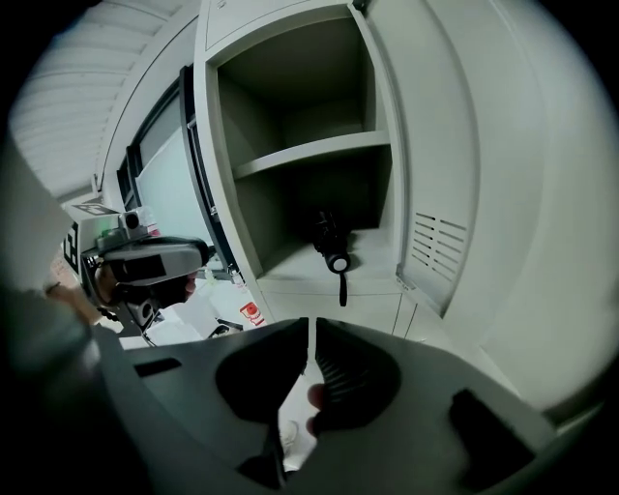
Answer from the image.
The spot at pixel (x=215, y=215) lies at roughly 1111 mm from the camera.
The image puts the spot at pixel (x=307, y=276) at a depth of 251 mm.
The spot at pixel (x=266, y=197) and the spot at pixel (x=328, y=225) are 188 mm apart.
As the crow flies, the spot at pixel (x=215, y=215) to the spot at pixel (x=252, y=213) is 1076 mm.
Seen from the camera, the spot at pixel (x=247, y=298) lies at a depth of 1310 mm.
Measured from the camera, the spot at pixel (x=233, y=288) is 1439 mm away.
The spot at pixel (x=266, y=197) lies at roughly 365 mm from the camera.
